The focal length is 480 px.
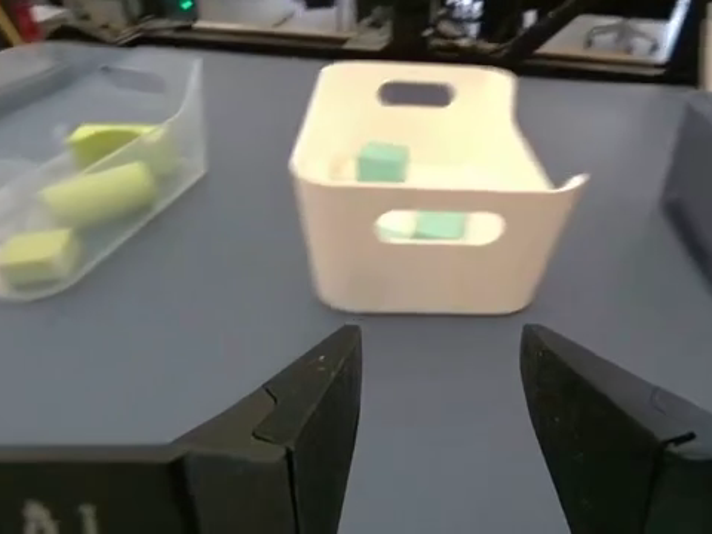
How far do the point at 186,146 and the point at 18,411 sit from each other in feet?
0.683

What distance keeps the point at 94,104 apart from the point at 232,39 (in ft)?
1.094

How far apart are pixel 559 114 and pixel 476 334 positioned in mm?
374

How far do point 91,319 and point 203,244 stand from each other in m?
0.081

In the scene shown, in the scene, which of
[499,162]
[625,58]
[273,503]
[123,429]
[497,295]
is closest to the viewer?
[273,503]

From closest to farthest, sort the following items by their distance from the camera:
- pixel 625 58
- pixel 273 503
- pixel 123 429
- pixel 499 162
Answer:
pixel 273 503 → pixel 123 429 → pixel 499 162 → pixel 625 58

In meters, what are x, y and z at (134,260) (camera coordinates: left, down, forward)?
(0.129, -0.004, 0.293)

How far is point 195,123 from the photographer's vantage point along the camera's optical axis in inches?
14.13

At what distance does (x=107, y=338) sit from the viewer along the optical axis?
0.793 ft

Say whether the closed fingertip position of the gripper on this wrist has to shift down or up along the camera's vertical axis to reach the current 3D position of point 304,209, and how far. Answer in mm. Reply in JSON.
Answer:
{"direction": "up", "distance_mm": 47}

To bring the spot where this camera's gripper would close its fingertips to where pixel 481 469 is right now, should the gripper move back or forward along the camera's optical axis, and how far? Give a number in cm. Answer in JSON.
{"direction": "forward", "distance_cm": 7.7}

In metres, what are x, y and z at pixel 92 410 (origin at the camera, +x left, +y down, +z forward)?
(0.109, 0.060, 0.208)

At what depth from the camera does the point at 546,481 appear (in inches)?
7.09

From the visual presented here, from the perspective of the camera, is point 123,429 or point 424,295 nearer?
point 123,429

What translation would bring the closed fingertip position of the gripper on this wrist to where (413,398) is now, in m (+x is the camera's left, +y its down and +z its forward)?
(-0.006, 0.039, 0.105)

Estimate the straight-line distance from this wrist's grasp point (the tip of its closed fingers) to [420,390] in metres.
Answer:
0.115

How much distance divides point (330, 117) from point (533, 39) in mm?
399

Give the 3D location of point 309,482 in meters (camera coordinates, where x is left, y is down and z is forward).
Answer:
(0.006, 0.030, 0.068)

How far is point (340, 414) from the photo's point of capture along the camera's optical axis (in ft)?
0.276

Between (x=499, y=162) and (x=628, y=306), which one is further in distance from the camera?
(x=499, y=162)

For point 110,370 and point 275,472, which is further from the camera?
point 110,370

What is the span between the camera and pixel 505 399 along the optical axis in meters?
0.212

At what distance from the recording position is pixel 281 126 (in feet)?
1.541

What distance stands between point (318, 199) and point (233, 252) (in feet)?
0.347

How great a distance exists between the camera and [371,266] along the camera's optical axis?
0.239 meters

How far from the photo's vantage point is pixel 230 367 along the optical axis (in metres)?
0.229

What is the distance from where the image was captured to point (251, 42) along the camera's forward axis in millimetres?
668
